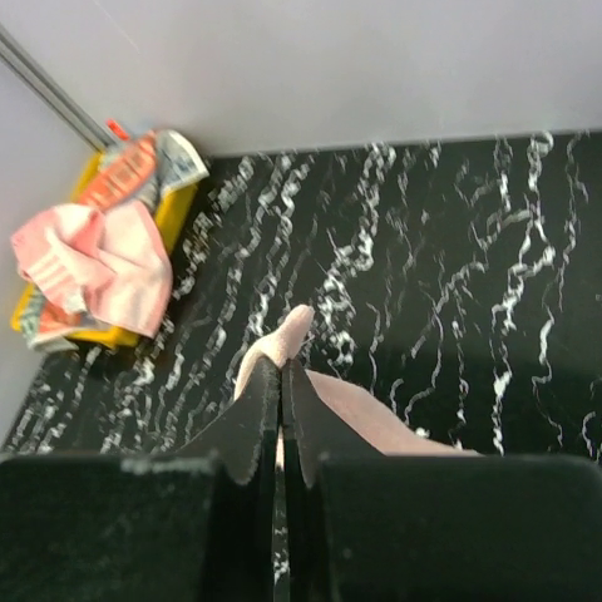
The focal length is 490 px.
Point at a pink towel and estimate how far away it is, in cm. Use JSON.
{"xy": [95, 262], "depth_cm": 72.0}
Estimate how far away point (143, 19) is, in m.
0.652
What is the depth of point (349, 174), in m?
0.733
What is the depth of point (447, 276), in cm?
59.6
